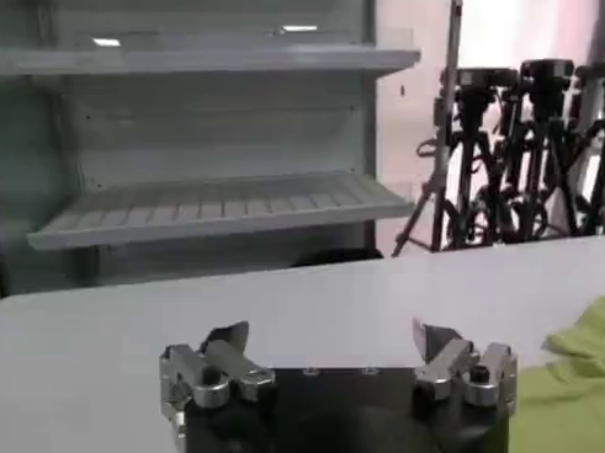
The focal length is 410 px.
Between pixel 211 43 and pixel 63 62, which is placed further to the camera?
pixel 211 43

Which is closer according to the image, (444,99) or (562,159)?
(444,99)

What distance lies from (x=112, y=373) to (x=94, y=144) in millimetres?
1001

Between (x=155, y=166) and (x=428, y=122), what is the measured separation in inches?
34.87

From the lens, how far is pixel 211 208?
103.9 centimetres

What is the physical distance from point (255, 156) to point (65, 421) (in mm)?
1045

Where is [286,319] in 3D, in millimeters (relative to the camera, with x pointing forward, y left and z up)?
(432, 17, -99)

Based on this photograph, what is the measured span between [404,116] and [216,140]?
61.5 centimetres

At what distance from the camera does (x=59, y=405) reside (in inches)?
12.67

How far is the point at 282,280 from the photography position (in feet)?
1.70

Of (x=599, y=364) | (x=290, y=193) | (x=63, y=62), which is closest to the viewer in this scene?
(x=599, y=364)

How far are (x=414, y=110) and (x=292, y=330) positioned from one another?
44.04 inches

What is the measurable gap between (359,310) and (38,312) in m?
0.36

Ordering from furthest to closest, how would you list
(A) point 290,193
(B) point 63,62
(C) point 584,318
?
(A) point 290,193, (B) point 63,62, (C) point 584,318

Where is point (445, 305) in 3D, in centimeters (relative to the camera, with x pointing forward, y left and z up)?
(44.8, -15.9, -8.8)

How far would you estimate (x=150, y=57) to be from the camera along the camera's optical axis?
82.3 cm

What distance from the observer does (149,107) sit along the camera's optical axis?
118.2 centimetres

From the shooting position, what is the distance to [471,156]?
116.7 centimetres

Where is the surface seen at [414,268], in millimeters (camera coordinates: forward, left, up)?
(538, -149, -57)

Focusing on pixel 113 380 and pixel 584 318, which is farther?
pixel 584 318

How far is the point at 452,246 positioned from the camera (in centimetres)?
122.2

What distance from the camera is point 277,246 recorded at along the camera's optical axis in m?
1.36

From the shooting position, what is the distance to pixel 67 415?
12.22 inches
